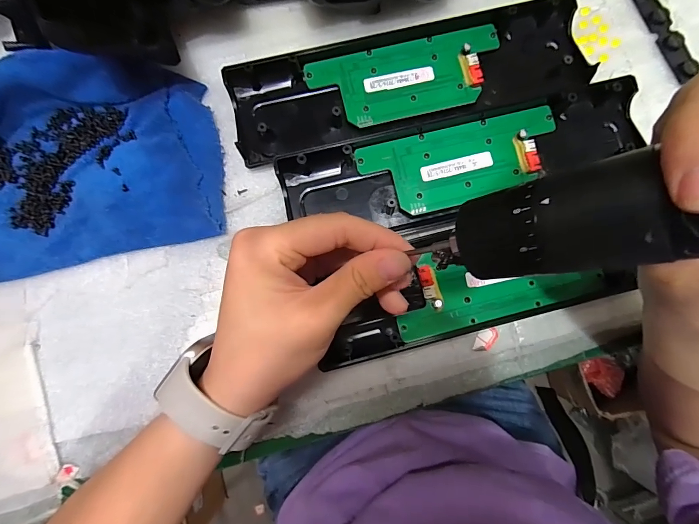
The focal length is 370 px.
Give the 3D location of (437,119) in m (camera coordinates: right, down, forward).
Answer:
(0.062, -0.099, 0.257)

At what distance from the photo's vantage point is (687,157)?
0.085 metres

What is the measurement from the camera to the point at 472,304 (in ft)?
0.779

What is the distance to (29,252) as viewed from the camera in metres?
0.259

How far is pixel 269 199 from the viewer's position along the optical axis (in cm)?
26.4

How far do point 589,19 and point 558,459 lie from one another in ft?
1.220

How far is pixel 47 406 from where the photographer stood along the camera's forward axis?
25.0cm

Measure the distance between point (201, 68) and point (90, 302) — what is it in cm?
18.3

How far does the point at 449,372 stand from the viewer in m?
0.246

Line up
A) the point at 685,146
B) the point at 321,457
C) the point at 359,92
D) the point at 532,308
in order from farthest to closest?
the point at 321,457 → the point at 359,92 → the point at 532,308 → the point at 685,146

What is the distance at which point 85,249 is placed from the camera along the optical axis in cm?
25.6

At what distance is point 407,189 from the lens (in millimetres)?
250

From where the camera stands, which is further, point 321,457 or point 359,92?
point 321,457

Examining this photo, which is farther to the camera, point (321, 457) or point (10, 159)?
point (321, 457)

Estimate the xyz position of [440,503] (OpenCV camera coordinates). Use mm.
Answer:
(67, 177, 263)

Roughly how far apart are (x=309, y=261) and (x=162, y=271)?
0.400 feet

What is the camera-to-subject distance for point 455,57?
0.260 metres

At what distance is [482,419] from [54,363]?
35.8 cm

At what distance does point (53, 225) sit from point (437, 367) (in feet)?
0.917

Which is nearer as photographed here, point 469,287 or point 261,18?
point 469,287

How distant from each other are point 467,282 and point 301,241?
0.125 meters

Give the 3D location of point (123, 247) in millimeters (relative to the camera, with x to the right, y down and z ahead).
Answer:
(-151, -9, 255)

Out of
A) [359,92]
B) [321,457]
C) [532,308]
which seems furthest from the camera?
[321,457]
